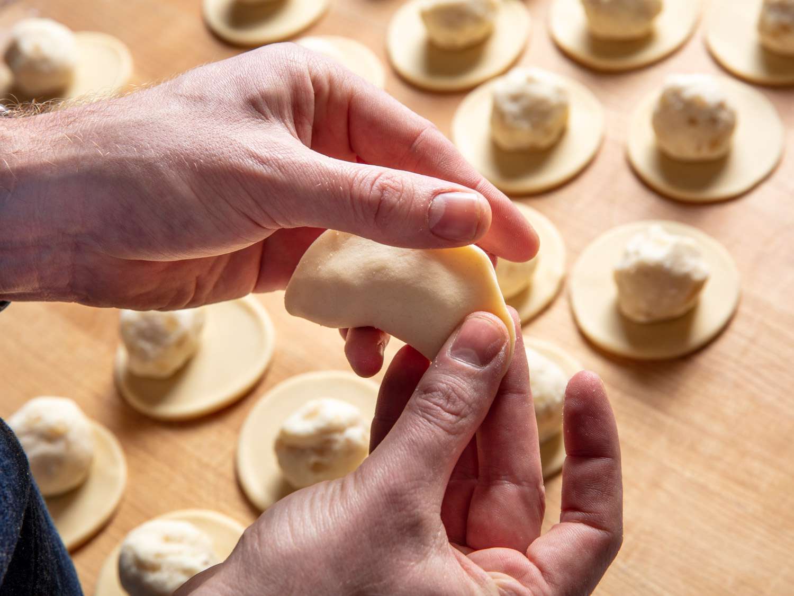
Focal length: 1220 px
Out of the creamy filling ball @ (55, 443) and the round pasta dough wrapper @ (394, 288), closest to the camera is the round pasta dough wrapper.
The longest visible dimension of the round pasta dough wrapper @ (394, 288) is 71 mm.
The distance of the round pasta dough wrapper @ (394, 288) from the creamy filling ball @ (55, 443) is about 182 mm.
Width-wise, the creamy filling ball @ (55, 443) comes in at 40 mm.
